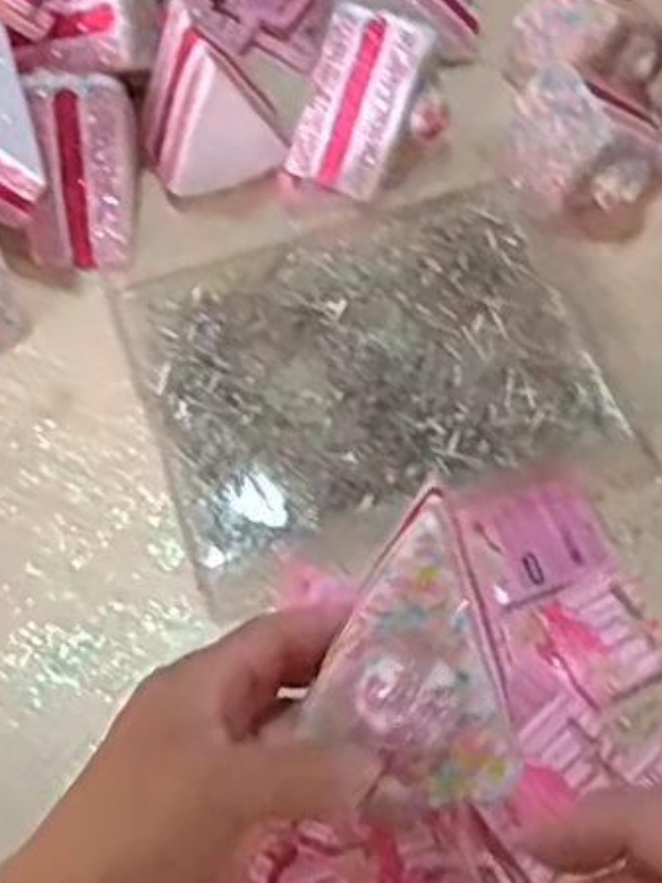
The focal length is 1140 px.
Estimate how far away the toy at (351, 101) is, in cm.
56.6
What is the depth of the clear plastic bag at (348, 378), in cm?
53.6
